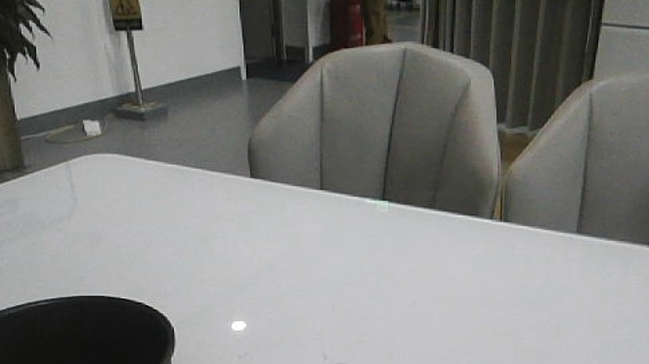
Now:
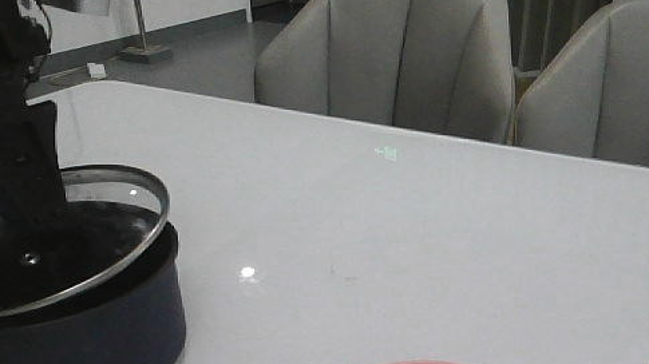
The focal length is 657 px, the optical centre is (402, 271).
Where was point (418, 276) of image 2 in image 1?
[409, 359]
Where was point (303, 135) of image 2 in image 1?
[297, 210]
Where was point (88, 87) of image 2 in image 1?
[87, 162]
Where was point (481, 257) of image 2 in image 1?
[470, 339]
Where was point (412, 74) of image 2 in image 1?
[403, 145]
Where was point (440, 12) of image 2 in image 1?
[429, 88]
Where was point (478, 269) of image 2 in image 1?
[468, 352]
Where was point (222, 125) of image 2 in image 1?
[218, 200]
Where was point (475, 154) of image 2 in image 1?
[464, 229]
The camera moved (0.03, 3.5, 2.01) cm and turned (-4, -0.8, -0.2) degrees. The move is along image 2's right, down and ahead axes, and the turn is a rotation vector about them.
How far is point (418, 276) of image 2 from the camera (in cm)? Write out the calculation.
Match in image 1: (409, 359)
Lens distortion: small
With the camera's turn undone = (409, 359) rotated by (4, 0.8, 0.2) degrees = (418, 313)
Parallax in y = 313 - 276 = 37 px
Pixels from centre = 313 - 271 = 42 px
Depth = (focal length × move down - pixels from centre × move ahead) / parallax = (657 × 3.5 - 42 × 2.01) / 37 = (2299.5 - 84.42) / 37 = 2215.08 / 37 = 59.9 cm
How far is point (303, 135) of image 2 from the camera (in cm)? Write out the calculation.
Match in image 1: (297, 210)
Lens distortion: small
With the camera's turn undone = (297, 210) rotated by (4, 0.8, 0.2) degrees = (306, 163)
Parallax in y = 163 - 135 = 28 px
Pixels from centre = 163 - 271 = -108 px
Depth = (focal length × move down - pixels from centre × move ahead) / parallax = (657 × 3.5 - (-108) × 2.01) / 28 = (2299.5 - (-217.08)) / 28 = 2516.58 / 28 = 89.9 cm
